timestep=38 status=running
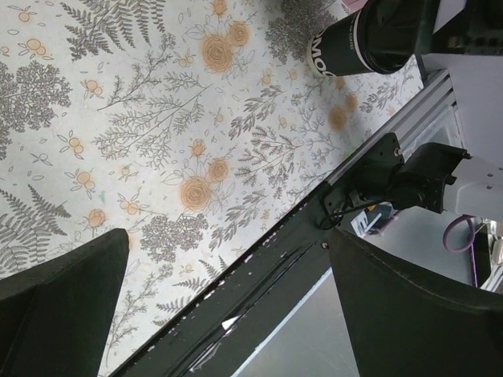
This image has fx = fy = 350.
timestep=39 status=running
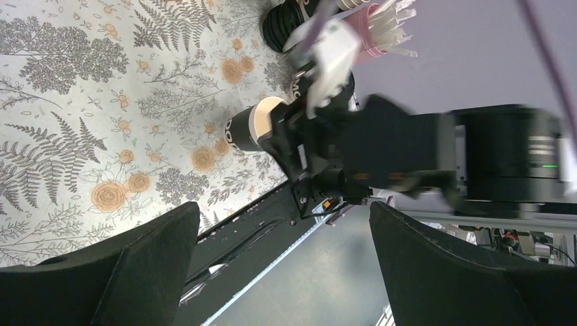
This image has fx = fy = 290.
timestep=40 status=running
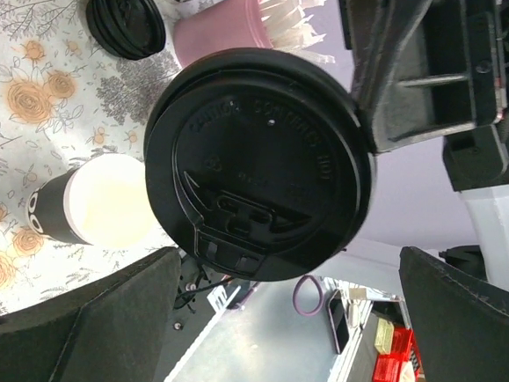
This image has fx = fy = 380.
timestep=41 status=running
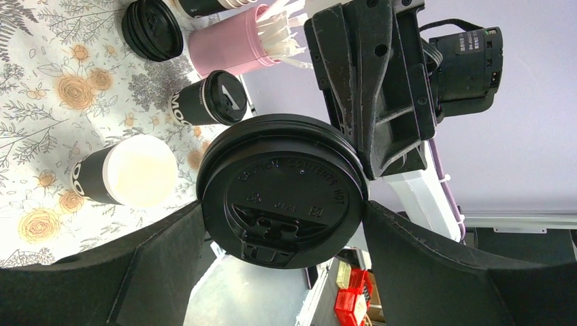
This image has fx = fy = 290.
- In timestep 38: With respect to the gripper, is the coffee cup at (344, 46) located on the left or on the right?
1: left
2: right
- 2: right
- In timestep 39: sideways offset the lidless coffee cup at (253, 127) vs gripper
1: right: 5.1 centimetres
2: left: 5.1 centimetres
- 2: left: 5.1 centimetres
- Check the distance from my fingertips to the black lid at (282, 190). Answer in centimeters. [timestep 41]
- 1.6 centimetres
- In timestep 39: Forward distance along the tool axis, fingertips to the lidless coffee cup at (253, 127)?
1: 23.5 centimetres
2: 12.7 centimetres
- 1: 23.5 centimetres
